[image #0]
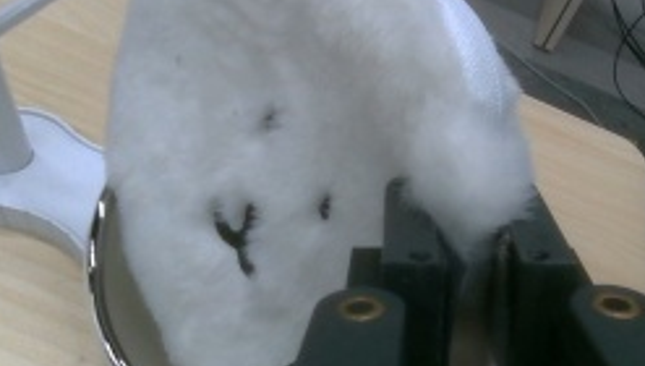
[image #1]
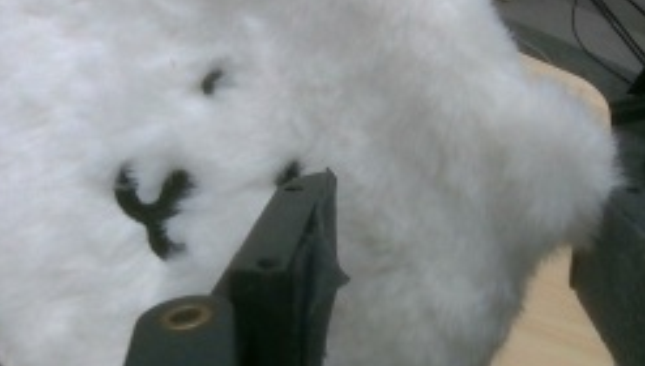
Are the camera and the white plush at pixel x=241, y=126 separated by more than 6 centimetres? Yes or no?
yes
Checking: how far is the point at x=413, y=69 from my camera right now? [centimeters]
~10.1 centimetres
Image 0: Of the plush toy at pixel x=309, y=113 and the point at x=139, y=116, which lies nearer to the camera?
the plush toy at pixel x=309, y=113
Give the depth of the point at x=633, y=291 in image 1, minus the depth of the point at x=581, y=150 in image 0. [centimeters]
-29.1 centimetres
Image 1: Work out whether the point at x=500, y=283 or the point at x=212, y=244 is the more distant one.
the point at x=212, y=244
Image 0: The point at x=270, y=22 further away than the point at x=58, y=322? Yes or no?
no
